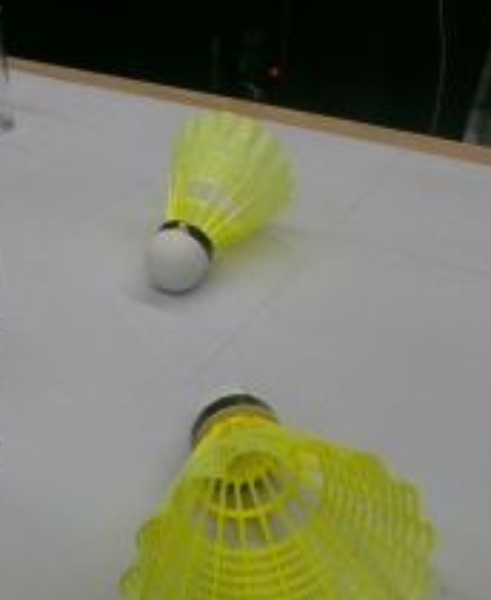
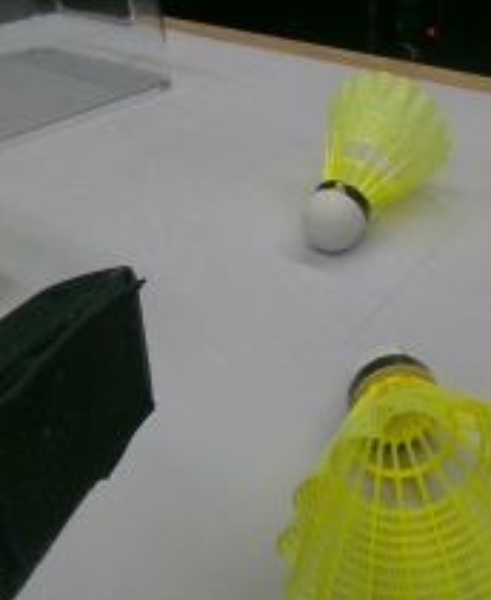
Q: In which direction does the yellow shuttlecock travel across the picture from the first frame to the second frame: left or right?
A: right
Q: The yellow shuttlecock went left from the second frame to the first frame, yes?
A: yes
